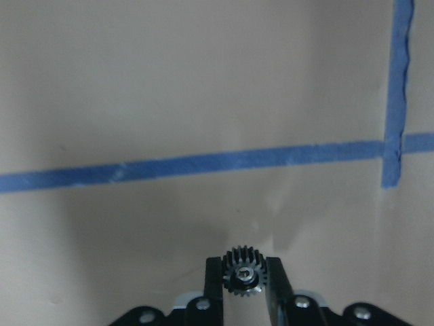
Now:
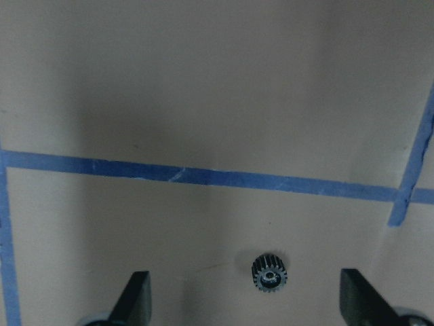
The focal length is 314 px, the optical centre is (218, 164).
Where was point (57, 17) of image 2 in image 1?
[37, 80]
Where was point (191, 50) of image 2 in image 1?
[163, 79]
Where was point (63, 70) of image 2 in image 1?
[52, 126]
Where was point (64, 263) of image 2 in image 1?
[92, 306]
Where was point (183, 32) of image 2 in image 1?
[152, 65]
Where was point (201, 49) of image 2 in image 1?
[172, 76]
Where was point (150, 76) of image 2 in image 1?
[131, 112]
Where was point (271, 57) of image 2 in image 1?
[240, 67]
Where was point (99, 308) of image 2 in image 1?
out of view
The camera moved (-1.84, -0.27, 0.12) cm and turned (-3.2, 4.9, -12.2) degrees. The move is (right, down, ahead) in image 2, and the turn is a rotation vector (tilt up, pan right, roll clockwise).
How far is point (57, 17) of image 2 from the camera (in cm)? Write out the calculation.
In image 1: (37, 80)
Lens distortion: small
Without the rotation = (37, 80) rotated by (3.2, -4.9, 12.2) degrees = (21, 14)
Parallax in x = 21 − 57 = -36 px
Pixels from centre = 21 − 218 = -197 px
Depth = (focal length × move right − pixels from centre × move ahead) ÷ parallax = (314 × (-1.84) − (-197) × 0.12) ÷ (-36) = (-577.76 − (-23.64)) ÷ (-36) = -554.12 ÷ (-36) = 15.4 cm
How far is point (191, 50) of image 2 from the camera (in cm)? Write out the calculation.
In image 1: (163, 79)
Lens distortion: small
Without the rotation = (163, 79) rotated by (3.2, -4.9, 12.2) degrees = (156, 45)
Parallax in x = 156 − 191 = -35 px
Pixels from centre = 156 − 218 = -62 px
Depth = (focal length × move right − pixels from centre × move ahead) ÷ parallax = (314 × (-1.84) − (-62) × 0.12) ÷ (-35) = (-577.76 − (-7.44)) ÷ (-35) = -570.32 ÷ (-35) = 16.3 cm
